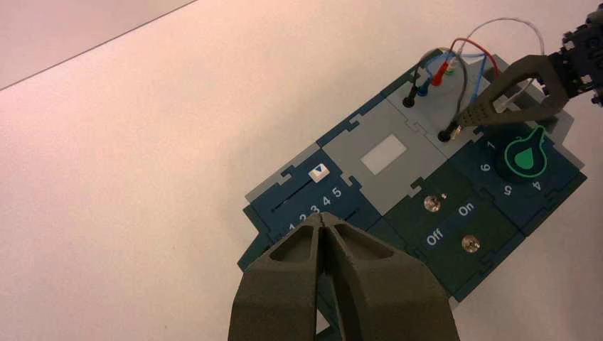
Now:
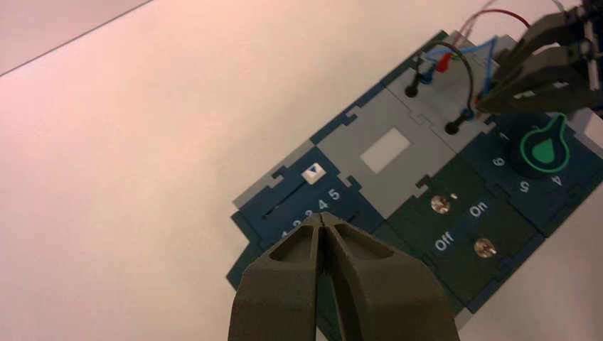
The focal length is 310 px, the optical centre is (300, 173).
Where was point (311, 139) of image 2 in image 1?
[317, 142]
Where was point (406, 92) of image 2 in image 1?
[404, 103]
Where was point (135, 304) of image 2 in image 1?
[148, 290]
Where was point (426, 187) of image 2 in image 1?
[419, 188]
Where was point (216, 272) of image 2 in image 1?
[225, 263]
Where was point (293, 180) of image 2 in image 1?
[300, 178]
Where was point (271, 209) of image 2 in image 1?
[279, 204]
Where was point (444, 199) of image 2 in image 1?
[435, 199]
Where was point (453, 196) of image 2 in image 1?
[443, 196]
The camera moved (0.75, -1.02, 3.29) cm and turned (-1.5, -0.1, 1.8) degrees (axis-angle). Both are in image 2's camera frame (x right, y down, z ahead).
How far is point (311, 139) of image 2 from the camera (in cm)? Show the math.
Match in image 1: (317, 142)
Lens distortion: small
Corrected for the turn = (317, 142) rotated by (1.5, 0.1, -1.8) degrees = (316, 133)
Parallax in y = 133 - 139 = -6 px, too small to triangulate
Depth ≈ 31.4 cm
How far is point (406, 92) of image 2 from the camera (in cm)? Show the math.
Match in image 1: (404, 103)
Lens distortion: small
Corrected for the turn = (404, 103) rotated by (1.5, 0.1, -1.8) degrees = (403, 91)
Parallax in x = 403 - 406 = -3 px, too small to triangulate
Depth ≈ 32.0 cm
